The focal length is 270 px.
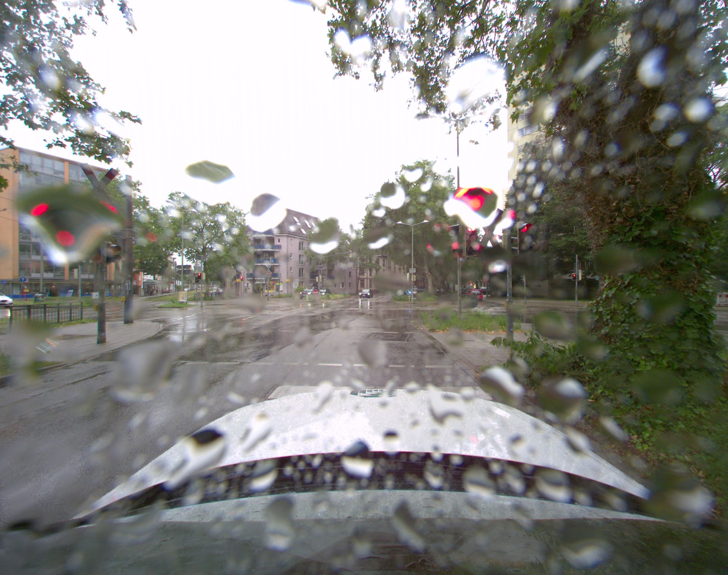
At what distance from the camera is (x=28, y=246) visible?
43.1 metres

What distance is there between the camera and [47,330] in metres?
10.8

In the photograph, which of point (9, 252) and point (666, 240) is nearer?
point (666, 240)

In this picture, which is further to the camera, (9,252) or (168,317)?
(9,252)

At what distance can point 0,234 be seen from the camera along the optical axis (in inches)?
1700

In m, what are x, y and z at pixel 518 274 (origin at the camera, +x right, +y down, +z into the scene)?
(21.59, -1.66, 39.45)

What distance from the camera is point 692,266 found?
31445mm

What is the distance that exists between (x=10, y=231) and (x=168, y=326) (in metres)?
57.2

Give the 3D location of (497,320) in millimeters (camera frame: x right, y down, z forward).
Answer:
(4726, 1273, 10038)

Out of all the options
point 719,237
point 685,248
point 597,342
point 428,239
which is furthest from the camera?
point 428,239

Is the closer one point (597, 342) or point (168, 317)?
point (597, 342)

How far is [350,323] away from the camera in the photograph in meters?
10.9

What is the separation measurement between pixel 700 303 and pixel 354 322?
28266 millimetres

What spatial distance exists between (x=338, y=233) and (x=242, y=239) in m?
21.9

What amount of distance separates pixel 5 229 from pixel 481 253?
7017cm

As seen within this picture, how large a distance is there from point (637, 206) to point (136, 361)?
34.0m

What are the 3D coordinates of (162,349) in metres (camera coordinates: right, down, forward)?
(-5.22, 1.58, 6.88)

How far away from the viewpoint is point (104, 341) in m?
7.76

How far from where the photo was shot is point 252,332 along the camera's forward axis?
9.03 m

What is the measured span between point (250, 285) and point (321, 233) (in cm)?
1733

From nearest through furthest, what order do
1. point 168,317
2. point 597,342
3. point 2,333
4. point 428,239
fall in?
1. point 597,342
2. point 2,333
3. point 168,317
4. point 428,239

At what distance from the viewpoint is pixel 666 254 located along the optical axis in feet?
79.2

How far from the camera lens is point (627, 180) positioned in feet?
9.61
